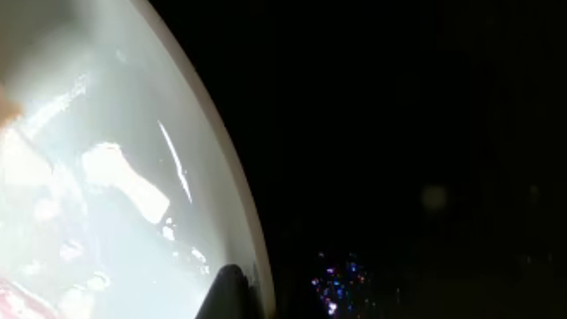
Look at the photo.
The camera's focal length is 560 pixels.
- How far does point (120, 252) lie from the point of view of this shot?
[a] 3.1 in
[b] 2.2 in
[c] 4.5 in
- c
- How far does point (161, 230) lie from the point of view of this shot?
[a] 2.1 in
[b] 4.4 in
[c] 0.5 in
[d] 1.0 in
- b
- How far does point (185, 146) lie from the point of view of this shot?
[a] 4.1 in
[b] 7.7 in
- a
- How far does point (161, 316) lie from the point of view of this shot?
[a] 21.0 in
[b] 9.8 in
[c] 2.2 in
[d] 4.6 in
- d
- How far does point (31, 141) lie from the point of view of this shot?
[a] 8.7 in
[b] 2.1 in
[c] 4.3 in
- c
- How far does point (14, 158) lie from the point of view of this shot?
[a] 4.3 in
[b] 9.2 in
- a
